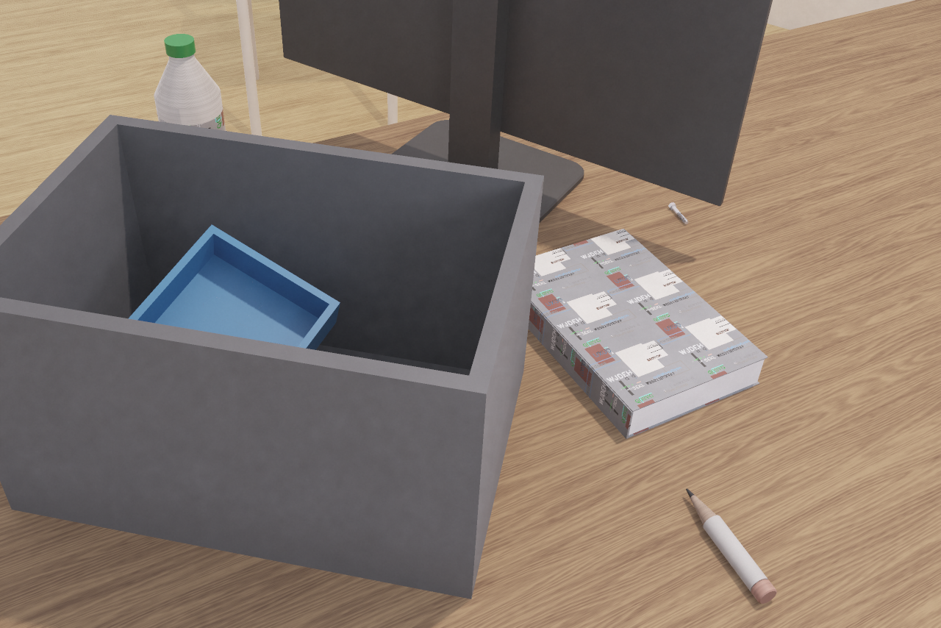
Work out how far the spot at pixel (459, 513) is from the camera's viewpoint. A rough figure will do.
0.69 m.

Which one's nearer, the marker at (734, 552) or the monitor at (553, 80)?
The marker.

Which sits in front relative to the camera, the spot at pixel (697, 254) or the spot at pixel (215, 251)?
The spot at pixel (215, 251).

